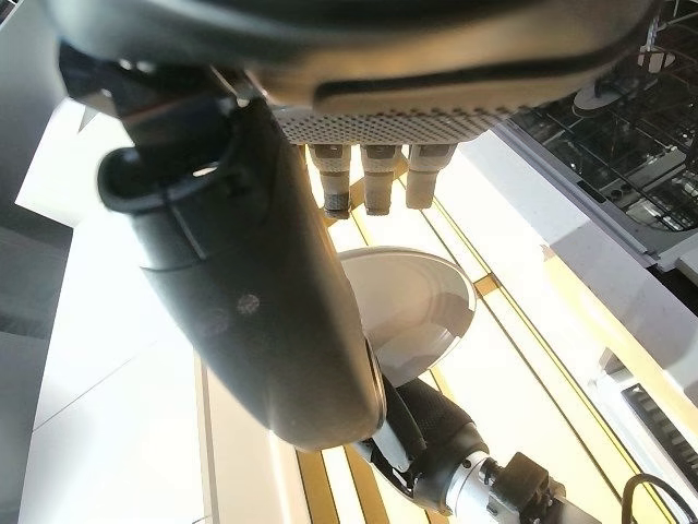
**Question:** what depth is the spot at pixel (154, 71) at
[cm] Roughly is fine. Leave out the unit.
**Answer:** 4

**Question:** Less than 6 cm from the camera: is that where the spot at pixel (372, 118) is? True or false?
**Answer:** false

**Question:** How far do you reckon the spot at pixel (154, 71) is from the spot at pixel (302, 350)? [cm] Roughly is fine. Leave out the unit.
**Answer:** 5

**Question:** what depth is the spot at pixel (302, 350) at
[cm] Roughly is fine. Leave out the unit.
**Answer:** 7

